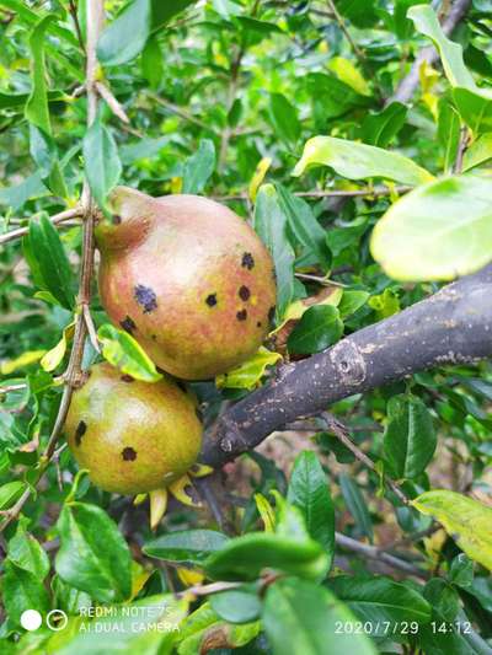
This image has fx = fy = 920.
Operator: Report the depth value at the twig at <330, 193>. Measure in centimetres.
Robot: 46.1
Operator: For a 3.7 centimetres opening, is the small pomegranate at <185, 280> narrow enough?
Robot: no
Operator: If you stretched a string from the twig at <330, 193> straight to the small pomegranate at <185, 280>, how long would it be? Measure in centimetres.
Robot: 14.5
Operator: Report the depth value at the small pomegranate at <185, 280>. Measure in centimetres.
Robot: 34.2
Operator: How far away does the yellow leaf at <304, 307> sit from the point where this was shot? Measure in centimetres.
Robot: 39.3
